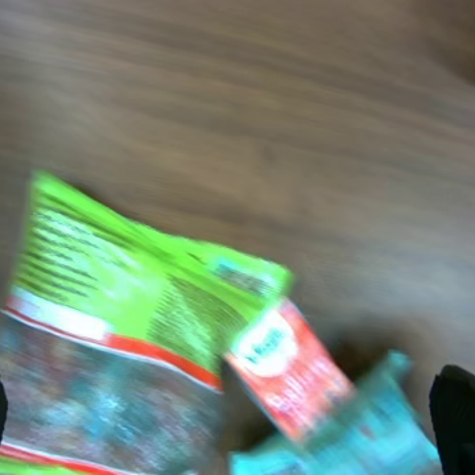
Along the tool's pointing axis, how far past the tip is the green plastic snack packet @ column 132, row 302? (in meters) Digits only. 0.106
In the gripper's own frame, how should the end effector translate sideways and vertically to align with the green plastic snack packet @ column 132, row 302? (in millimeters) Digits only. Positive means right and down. (-43, 50)
